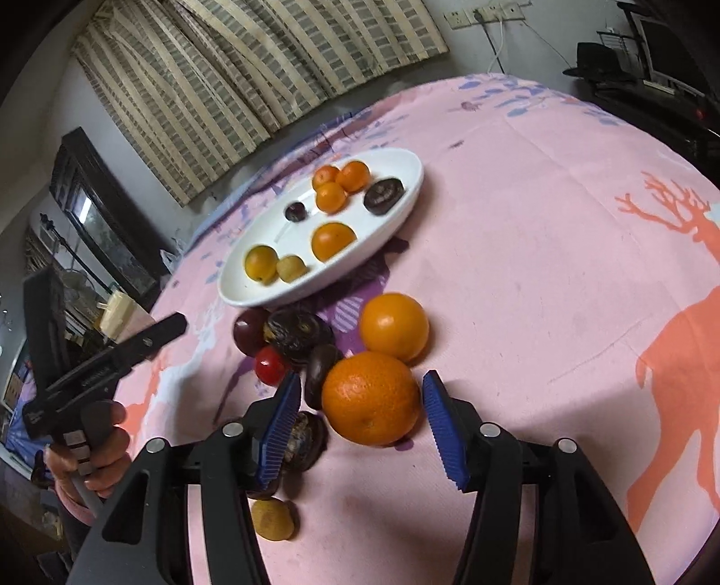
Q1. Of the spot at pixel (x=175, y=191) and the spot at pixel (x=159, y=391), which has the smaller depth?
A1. spot at pixel (x=159, y=391)

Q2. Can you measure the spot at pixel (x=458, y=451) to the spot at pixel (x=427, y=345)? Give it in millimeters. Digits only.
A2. 86

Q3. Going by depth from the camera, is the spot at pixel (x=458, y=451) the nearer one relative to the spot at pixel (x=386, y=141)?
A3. yes

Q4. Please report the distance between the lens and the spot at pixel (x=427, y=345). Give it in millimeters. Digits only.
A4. 152

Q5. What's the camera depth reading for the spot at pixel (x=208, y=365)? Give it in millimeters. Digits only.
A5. 262

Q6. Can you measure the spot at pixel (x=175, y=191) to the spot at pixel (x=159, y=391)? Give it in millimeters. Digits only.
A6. 1302

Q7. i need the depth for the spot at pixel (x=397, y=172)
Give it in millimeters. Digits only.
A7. 285

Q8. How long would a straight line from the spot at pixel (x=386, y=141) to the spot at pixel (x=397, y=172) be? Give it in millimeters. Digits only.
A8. 188

